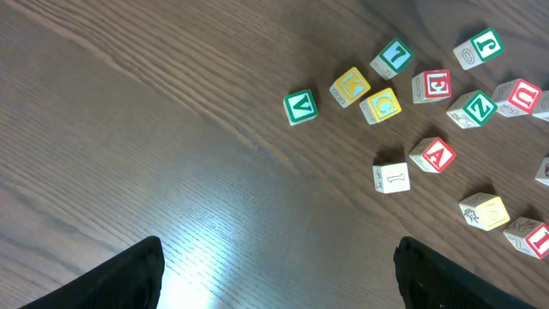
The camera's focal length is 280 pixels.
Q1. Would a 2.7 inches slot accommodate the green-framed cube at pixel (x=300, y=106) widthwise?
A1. Yes

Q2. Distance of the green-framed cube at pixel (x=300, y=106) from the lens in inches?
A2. Approx. 11.9 inches

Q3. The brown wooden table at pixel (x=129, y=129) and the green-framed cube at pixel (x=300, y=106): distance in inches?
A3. Approx. 8.1 inches

